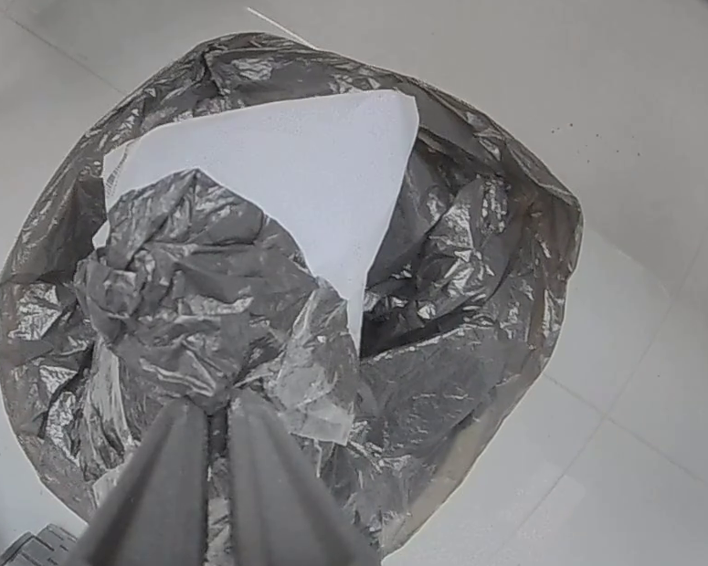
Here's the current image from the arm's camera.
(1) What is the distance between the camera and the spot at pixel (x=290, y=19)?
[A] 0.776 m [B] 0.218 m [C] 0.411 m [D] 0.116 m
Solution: [C]
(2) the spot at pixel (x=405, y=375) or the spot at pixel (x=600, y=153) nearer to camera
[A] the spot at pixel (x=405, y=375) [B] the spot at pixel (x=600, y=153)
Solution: [A]
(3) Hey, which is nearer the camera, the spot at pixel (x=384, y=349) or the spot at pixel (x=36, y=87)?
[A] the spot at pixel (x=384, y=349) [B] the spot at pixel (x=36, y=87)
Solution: [A]
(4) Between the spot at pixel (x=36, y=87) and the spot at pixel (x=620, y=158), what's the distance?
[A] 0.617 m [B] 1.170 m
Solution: [A]
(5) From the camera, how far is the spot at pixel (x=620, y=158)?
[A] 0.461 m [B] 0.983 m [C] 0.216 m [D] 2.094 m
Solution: [A]
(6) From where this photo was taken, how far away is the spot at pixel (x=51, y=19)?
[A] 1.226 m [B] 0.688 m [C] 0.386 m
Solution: [C]
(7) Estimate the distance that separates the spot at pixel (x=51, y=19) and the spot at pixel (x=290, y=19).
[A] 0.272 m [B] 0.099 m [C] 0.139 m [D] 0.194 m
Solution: [A]
